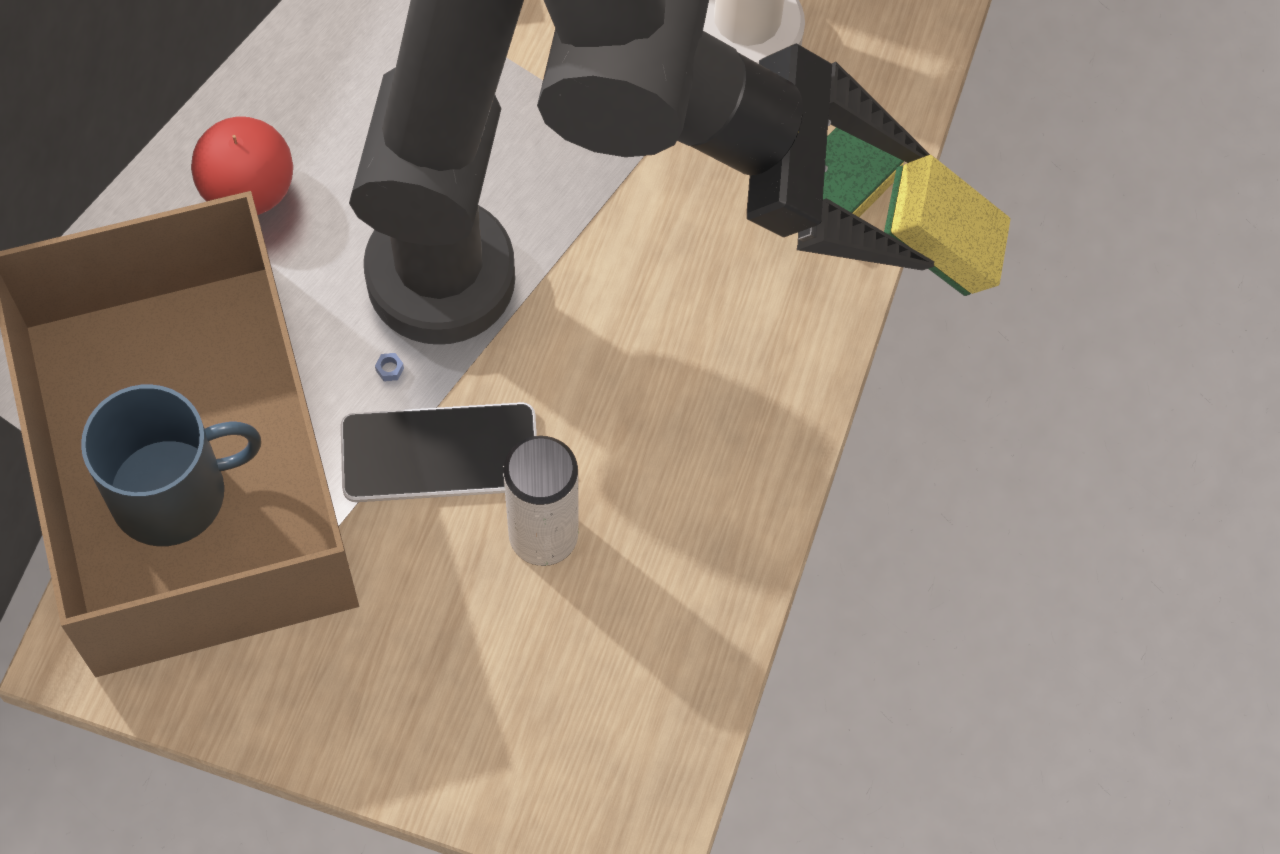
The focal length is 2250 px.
Is the nut located at column 389, row 359 at less than 4 metres from the camera? True or false?
Answer:
True
How far into the scene is the phone located at column 430, row 450, counting from the camera? Give it in meters.
Answer:
1.73 metres
the camera and the surface at column 11, row 317 more than 0.8 metres apart? True or false?
Answer:
True
What distance is the surface at column 710, row 408 from the camera at? Give it in meters.
Answer:
1.76 metres
Judging from the image, how far is the nut located at column 389, row 359 from the phone located at column 430, row 450? Give it in meters.
Answer:
0.09 metres
camera distance: the surface at column 371, row 269 less than the surface at column 1230, row 709? True or false?
Answer:
True
How far into the scene is the mug located at column 153, row 456, counting from the camera? Give it in meters.
Answer:
1.73 metres
How much further away from here is the surface at column 1189, row 492 than the sponge located at column 948, row 225? Give it in meters.
Answer:
1.14 metres
